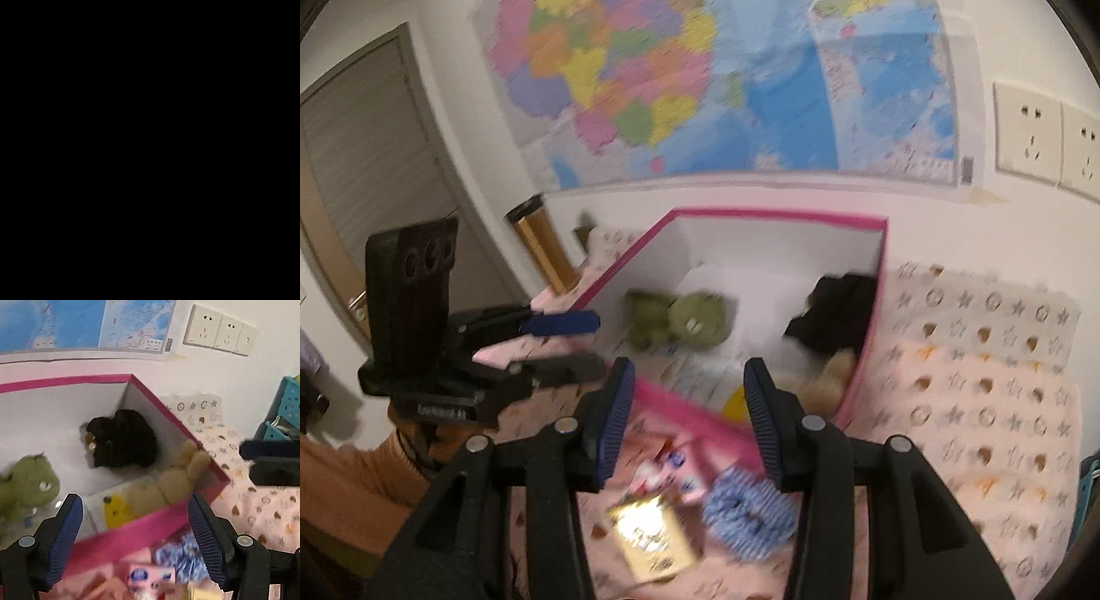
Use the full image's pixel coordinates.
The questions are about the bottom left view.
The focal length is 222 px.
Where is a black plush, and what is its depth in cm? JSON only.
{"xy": [124, 443], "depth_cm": 32.4}
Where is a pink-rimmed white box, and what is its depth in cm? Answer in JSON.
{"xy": [145, 524], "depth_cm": 17.9}
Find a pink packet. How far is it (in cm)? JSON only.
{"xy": [153, 577], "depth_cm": 20.1}
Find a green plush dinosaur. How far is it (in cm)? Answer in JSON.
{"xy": [9, 494], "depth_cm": 20.7}
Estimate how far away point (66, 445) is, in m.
0.349
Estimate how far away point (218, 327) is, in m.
0.413
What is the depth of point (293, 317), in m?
0.515
